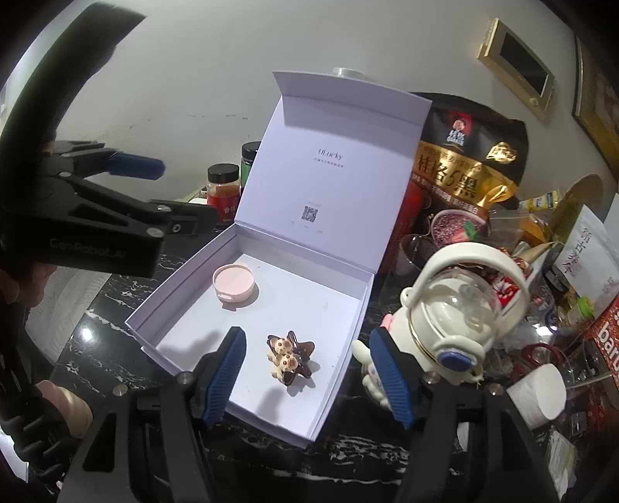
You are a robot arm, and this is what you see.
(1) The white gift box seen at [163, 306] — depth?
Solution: About 25.0 centimeters.
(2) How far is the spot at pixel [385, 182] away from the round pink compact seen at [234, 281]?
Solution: About 24.2 centimeters.
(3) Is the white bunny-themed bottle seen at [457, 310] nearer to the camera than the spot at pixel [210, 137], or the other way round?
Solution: The white bunny-themed bottle seen at [457, 310].
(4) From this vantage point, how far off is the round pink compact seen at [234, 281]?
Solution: About 31.4 centimeters.
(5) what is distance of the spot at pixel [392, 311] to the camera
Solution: About 34.0 centimeters.
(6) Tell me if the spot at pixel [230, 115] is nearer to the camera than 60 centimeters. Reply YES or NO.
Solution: YES.
